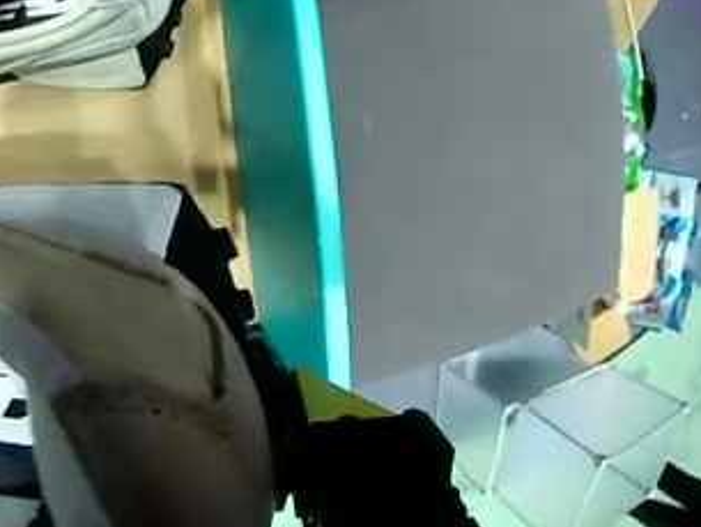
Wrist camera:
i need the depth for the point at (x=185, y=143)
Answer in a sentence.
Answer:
The camera sees the point at (x=185, y=143) at a depth of 265 millimetres.
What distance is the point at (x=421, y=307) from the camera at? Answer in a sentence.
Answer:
Measured from the camera, the point at (x=421, y=307) is 365 millimetres away.
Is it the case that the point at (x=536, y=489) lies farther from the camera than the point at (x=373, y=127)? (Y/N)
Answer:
Y
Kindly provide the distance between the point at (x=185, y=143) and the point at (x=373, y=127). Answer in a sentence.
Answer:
The actual distance between the point at (x=185, y=143) and the point at (x=373, y=127) is close to 125 millimetres.
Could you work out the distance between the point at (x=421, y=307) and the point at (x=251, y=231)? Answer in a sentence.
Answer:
Measured in 3D, the distance from the point at (x=421, y=307) to the point at (x=251, y=231) is 150 millimetres.
